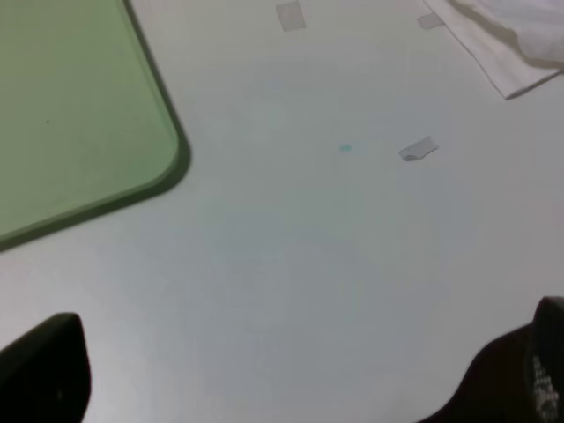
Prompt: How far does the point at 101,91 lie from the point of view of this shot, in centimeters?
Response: ~42.0 centimeters.

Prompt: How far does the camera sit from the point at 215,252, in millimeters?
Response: ~368 millimeters.

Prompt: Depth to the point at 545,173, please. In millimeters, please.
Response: ~392 millimeters.

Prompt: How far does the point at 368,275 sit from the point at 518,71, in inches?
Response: ~8.3 inches.

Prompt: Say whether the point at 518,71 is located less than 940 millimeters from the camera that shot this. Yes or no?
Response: Yes.

